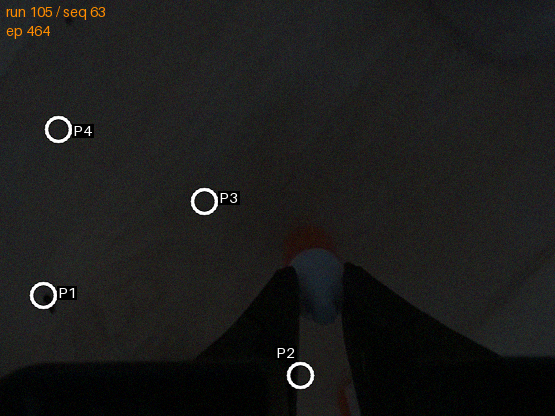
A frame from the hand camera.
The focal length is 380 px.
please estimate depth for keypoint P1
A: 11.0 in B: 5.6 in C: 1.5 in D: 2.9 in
B
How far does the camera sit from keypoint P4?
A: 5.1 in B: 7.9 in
A
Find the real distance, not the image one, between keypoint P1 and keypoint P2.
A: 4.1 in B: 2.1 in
A
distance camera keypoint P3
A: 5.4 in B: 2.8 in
A
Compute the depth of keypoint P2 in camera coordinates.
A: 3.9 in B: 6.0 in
B
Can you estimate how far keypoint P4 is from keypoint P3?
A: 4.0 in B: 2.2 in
B
